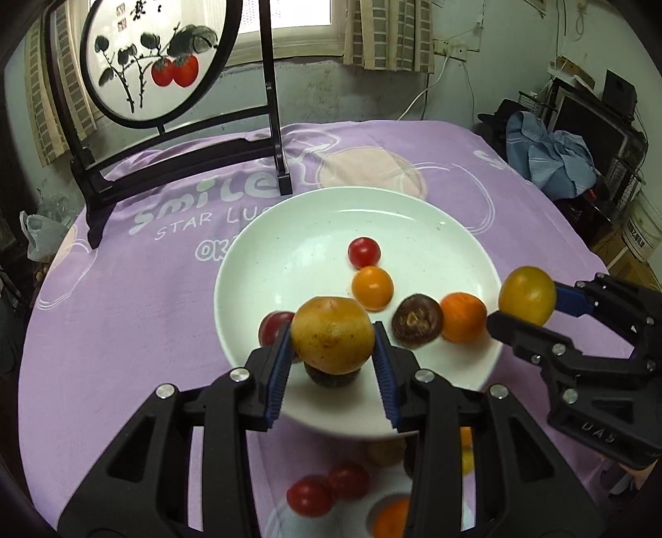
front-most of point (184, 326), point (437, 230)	Point (184, 326).
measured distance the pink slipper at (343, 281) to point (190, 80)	No pink slipper visible.
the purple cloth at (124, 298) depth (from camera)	0.219 metres.
